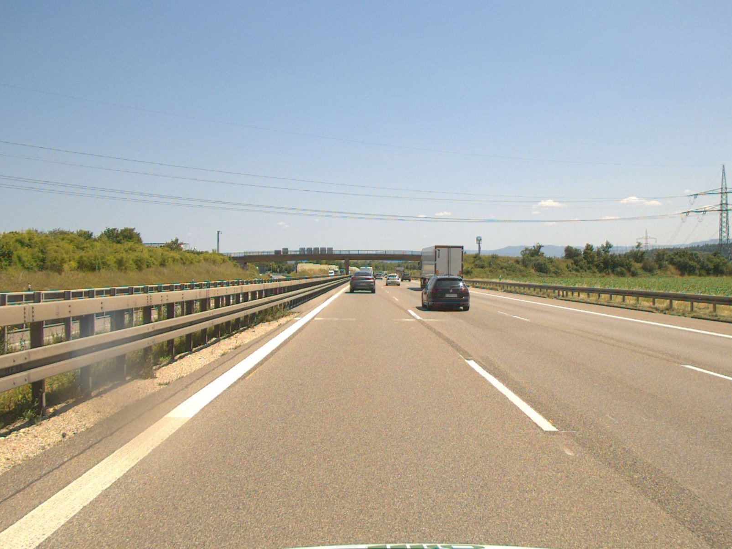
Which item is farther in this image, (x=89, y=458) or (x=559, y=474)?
(x=89, y=458)

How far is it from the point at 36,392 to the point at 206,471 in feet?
11.6

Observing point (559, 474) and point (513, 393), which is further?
point (513, 393)

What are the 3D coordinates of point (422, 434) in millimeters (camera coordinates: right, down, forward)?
(537, 1455, 7029)

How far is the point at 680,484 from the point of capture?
5.35 meters

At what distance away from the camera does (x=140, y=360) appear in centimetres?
1257

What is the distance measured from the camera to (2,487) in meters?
5.35

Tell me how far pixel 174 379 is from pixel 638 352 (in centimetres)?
881

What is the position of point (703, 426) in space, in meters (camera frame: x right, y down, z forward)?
(3.41, 1.46, 7.36)

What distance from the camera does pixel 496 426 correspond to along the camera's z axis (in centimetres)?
743

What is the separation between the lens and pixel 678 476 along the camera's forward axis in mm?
5598

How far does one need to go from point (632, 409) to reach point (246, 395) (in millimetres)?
4615

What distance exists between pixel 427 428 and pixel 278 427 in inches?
58.1

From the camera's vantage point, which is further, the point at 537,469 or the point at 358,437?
the point at 358,437

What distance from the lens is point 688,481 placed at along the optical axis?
5423 mm

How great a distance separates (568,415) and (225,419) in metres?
3.68

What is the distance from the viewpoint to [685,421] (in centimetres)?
765

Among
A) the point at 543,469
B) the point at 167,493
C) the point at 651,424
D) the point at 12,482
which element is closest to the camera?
the point at 167,493

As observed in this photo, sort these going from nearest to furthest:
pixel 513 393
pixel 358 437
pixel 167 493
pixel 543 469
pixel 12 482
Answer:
pixel 167 493, pixel 12 482, pixel 543 469, pixel 358 437, pixel 513 393

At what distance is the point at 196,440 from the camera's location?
6719mm

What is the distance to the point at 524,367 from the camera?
39.5 feet

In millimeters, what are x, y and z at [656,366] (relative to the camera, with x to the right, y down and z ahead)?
(4853, 1464, 12215)

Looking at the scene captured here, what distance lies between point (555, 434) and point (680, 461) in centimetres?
132
